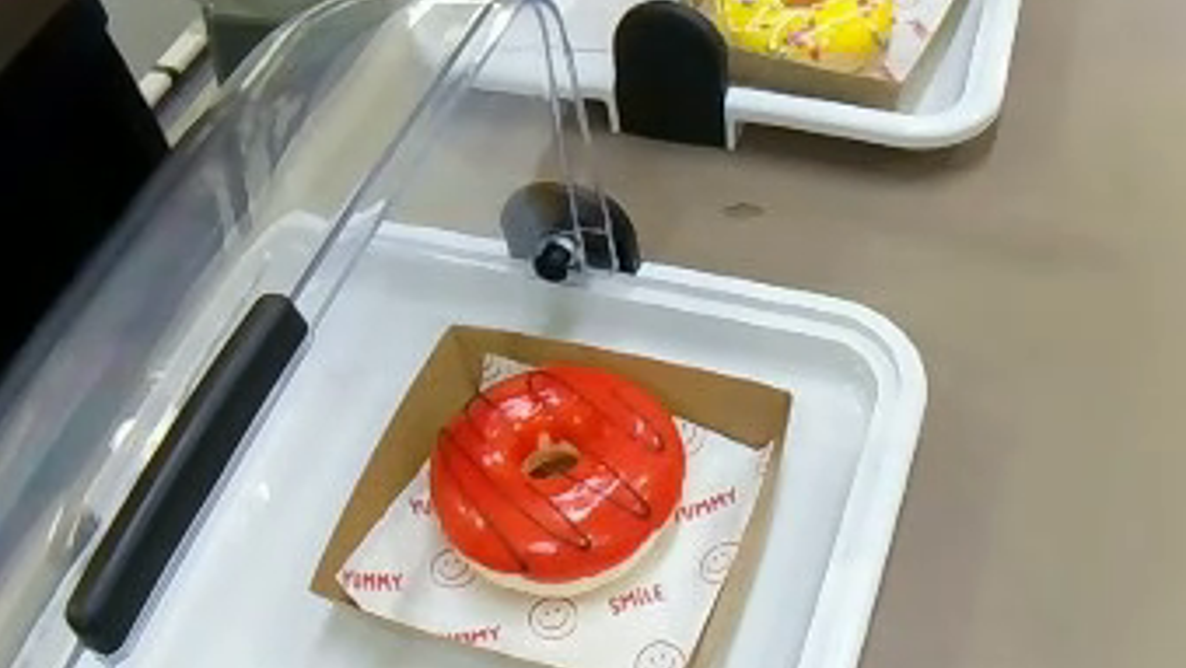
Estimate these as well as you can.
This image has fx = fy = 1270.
I'm curious how wide the red-glazed donut at (558, 473) is. -> 9.0 cm
Distance from camera: which is greater, the red-glazed donut at (558, 473) or the yellow sprinkled donut at (816, 8)? -> The yellow sprinkled donut
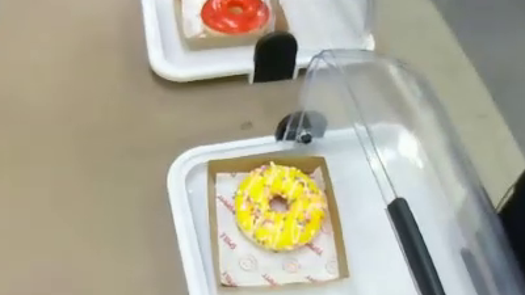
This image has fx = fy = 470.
I'm curious how wide the yellow donut at (280, 231) is. -> 9.0 cm
Distance from camera: which is greater, the yellow donut at (280, 231) or the red-glazed donut at (231, 11)? -> The red-glazed donut
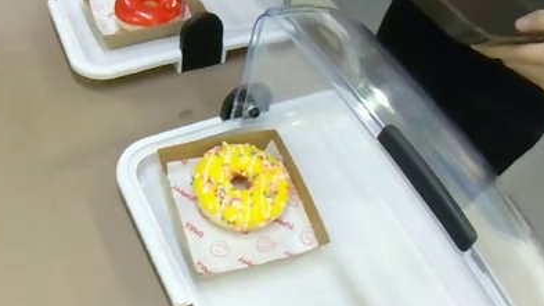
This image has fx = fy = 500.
Distance from camera: which is greater, the yellow donut at (242, 184) or the red-glazed donut at (147, 4)? -> The red-glazed donut
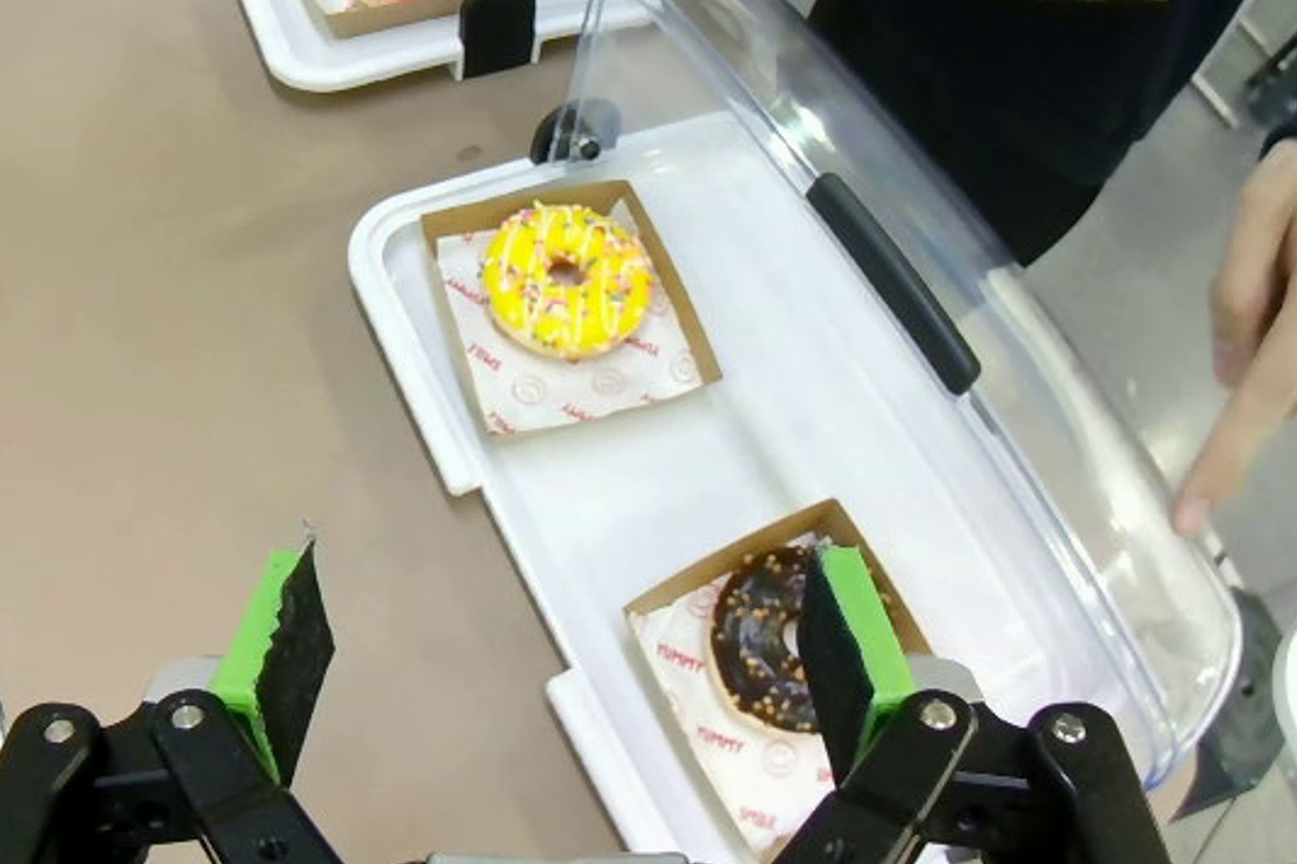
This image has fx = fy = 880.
Distance from camera: which is greater, the dark chocolate donut at (762, 595) or the yellow donut at (568, 278)? -> The yellow donut
